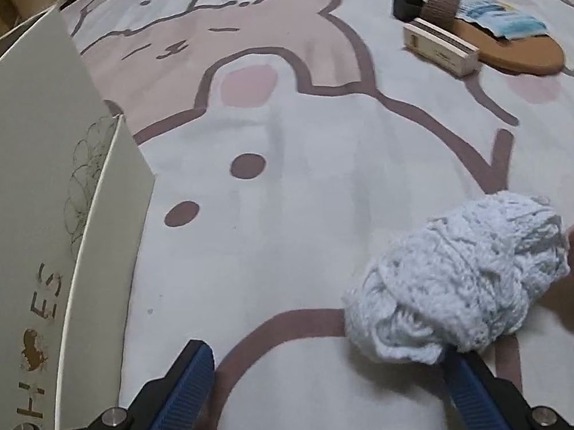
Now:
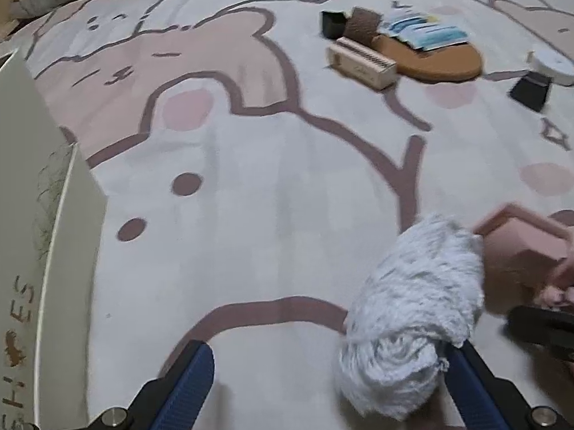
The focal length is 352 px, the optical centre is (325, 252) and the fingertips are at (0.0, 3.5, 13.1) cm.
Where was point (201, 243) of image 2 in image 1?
[263, 234]
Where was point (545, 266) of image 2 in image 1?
out of view
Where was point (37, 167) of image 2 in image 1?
[75, 139]
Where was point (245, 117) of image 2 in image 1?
[315, 97]
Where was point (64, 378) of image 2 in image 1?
[94, 382]
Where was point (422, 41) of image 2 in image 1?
[502, 29]
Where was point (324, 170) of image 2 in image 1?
[407, 160]
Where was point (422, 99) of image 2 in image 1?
[506, 90]
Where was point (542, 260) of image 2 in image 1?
out of view
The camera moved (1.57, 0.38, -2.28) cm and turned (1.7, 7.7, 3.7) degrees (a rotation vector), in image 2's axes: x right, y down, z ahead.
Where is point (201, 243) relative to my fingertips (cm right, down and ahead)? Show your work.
In image 1: (263, 234)
Lens distortion: too large to triangulate
Estimated depth ≈ 17.6 cm
Right of the camera ≈ -6.5 cm
Down from the camera ≈ -0.5 cm
Offset = (right, down, depth) - fingertips = (-6.5, -0.5, 17.6) - (0.0, 3.5, 13.1) = (-6.5, -4.0, 4.5) cm
Between the fingers? no
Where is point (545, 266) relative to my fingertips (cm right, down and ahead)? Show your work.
In image 1: out of view, so can't triangulate
Estimated depth ≈ 12.7 cm
Right of the camera ≈ 9.2 cm
Down from the camera ≈ 0.6 cm
Offset = (right, down, depth) - fingertips = (9.2, 0.6, 12.7) - (0.0, 3.5, 13.1) = (9.2, -2.9, -0.4) cm
Between the fingers? no
